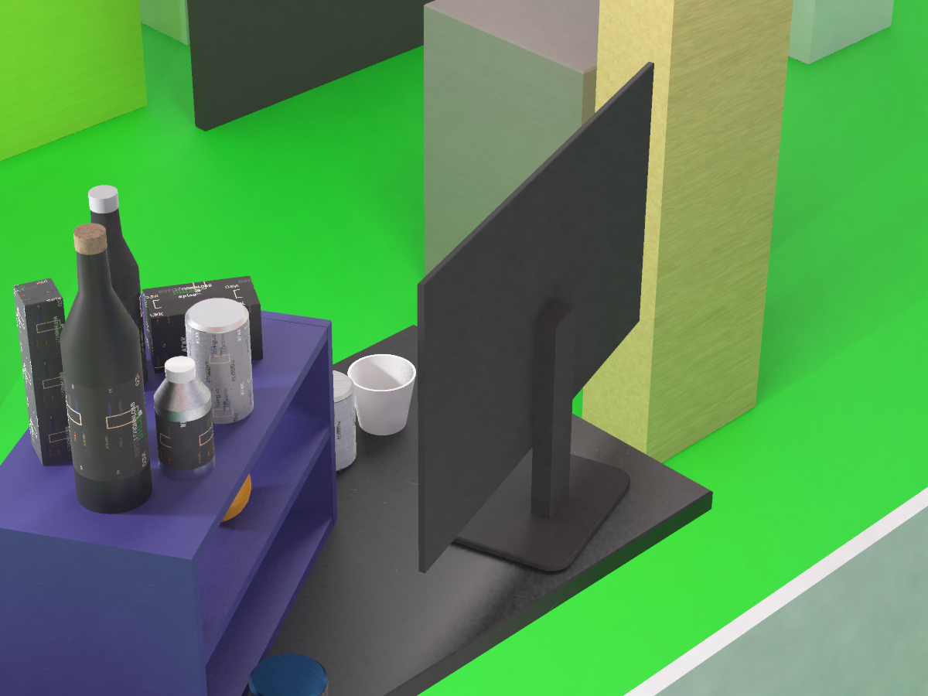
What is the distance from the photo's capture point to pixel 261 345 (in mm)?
2431

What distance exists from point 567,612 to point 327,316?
105.8cm

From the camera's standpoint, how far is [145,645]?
2.21m

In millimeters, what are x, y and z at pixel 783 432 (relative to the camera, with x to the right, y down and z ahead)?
(609, 162, 4225)

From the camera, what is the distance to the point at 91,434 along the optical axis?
215.0 cm

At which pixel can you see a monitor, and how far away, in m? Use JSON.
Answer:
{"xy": [532, 347], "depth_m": 2.526}

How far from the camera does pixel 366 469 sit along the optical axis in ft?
9.02

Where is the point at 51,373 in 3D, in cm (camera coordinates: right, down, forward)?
(-41.3, 2.5, 221.6)

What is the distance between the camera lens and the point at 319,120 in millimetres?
5331

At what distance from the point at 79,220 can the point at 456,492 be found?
265.6 cm

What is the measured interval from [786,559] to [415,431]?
4.178 ft

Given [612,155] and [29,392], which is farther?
[612,155]

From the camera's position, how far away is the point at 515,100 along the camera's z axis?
167.01 inches

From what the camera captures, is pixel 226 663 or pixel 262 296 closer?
pixel 226 663

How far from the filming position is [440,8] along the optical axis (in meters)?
4.31

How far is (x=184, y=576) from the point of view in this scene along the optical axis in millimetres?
2152

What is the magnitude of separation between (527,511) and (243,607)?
1.237ft

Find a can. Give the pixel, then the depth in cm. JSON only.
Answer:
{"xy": [222, 356], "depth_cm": 228.2}
